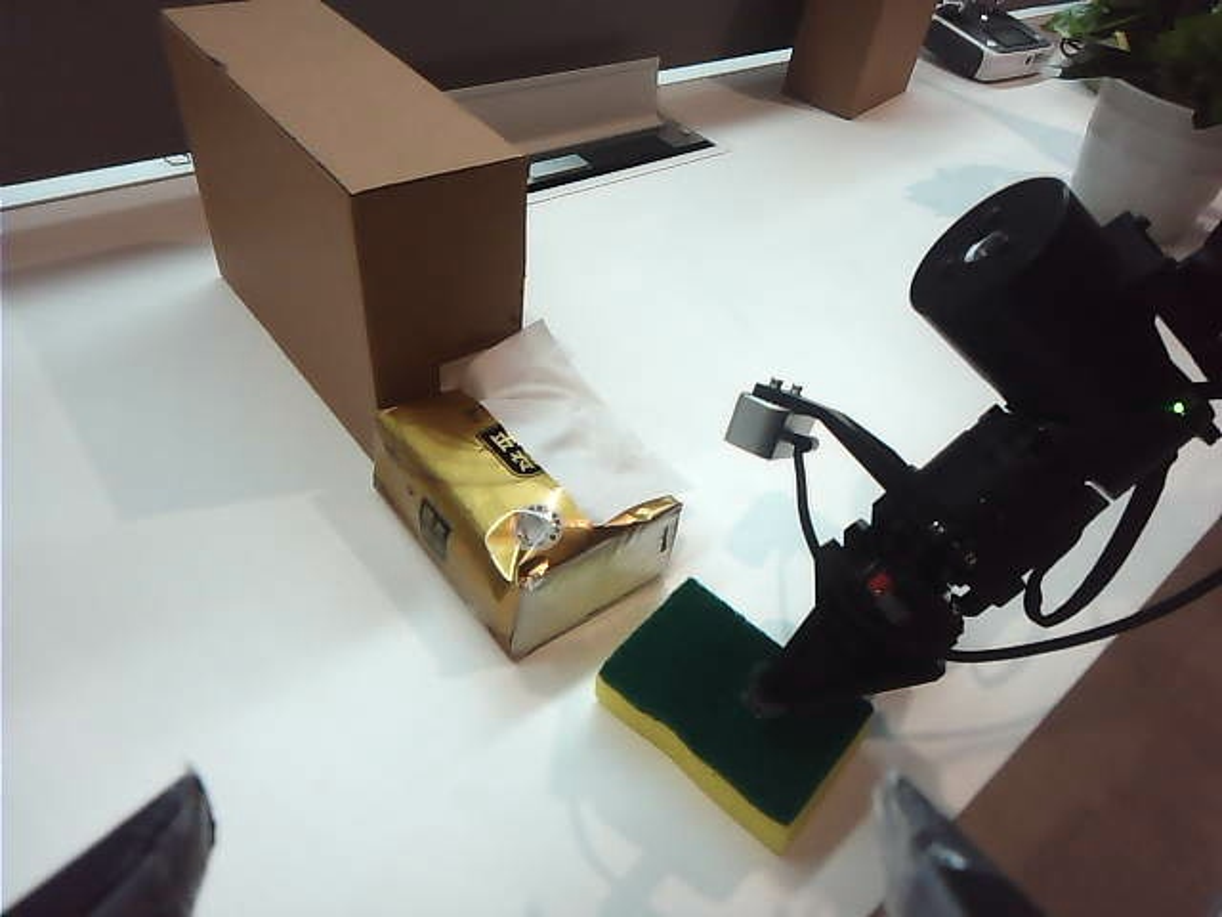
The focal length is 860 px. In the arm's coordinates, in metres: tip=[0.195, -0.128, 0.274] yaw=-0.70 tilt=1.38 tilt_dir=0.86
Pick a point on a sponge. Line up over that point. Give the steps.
Sponge: at (676, 679)
Spot straight below the gripper: below the image
Offset right in the image: about 0.045 m
Offset up in the image: about 0.186 m
Image right, in the arm's axes = (cos(yaw), sin(yaw)) = (cos(-0.70), sin(-0.70)) = (0.765, -0.644)
Image up, in the arm's axes = (-sin(yaw), cos(yaw)) = (0.644, 0.765)
Move = offset right * image right + offset up * image up = 0.045 * (0.765, -0.644) + 0.186 * (0.644, 0.765) = (0.154, 0.113) m
New position = tip + move = (0.195, -0.128) + (0.154, 0.113) = (0.349, -0.015) m
Distance to move = sqrt(0.154^2 + 0.113^2) = 0.191 m
Lined up before moving (within 0.02 m)? 0.191 >= 0.02, so no
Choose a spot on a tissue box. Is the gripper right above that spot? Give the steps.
Tissue box: at (506, 533)
Spot straight below the gripper: below the image
Offset right in the image: about -0.035 m
Offset up in the image: about 0.232 m
Image right, in the arm's axes = (cos(yaw), sin(yaw)) = (cos(-0.70), sin(-0.70)) = (0.765, -0.644)
Image up, in the arm's axes = (-sin(yaw), cos(yaw)) = (0.644, 0.765)
Move = offset right * image right + offset up * image up = -0.035 * (0.765, -0.644) + 0.232 * (0.644, 0.765) = (0.123, 0.200) m
New position = tip + move = (0.195, -0.128) + (0.123, 0.200) = (0.318, 0.072) m
Distance to move = sqrt(0.123^2 + 0.200^2) = 0.235 m
Lined up (within 0.02 m)? 0.235 >= 0.02, so no
